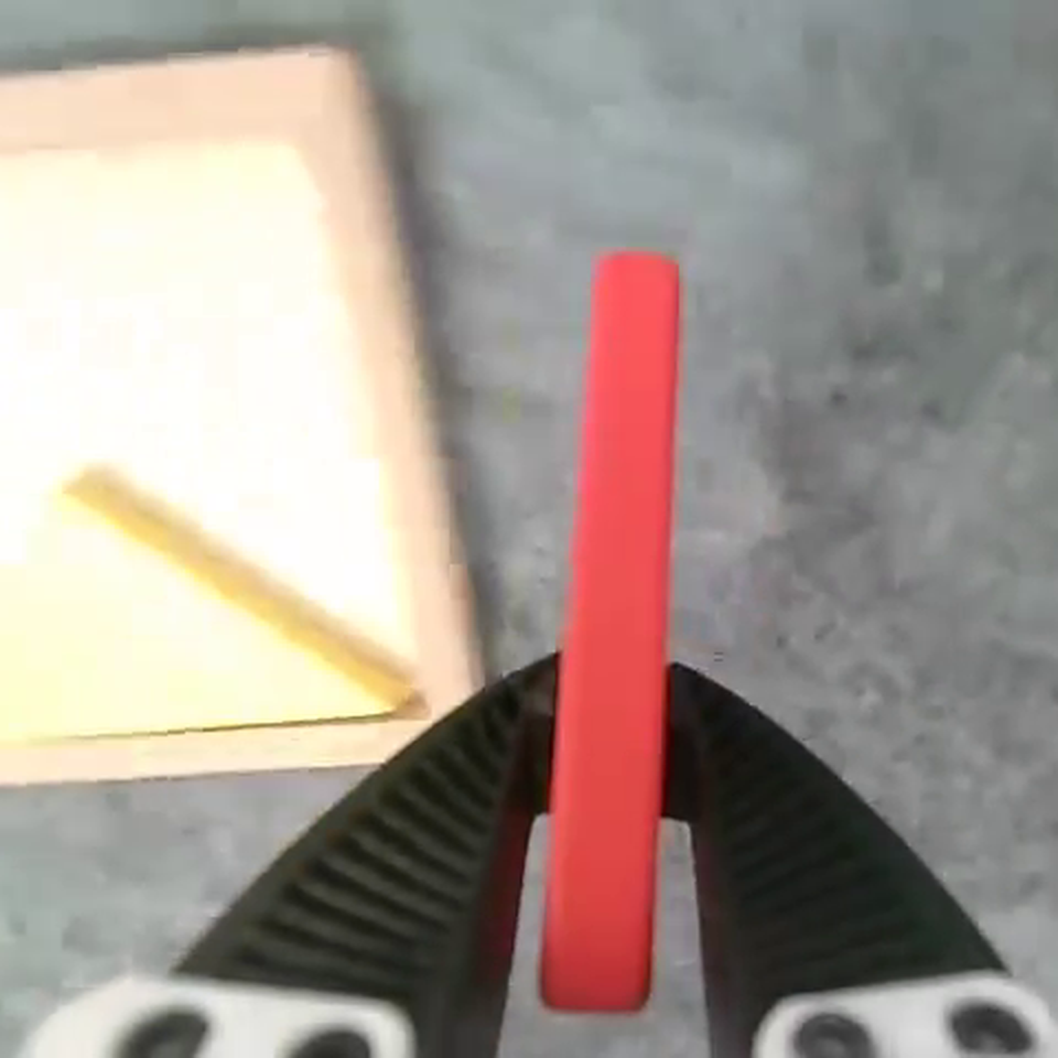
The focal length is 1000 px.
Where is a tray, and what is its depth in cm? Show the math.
Location: (400, 331)
Edge pixels: (170, 63), (221, 769)
Size in pixels = sqrt((221 - 170)**2 + (769 - 63)**2) = 708 px
Physical size ~ 12.2 cm
Distance = focal length * physical size / size in pixels = 1000 * 12.2 / 708 = 17.2 cm
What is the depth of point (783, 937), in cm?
8.4
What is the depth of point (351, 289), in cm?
16.5
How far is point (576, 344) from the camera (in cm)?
17.0
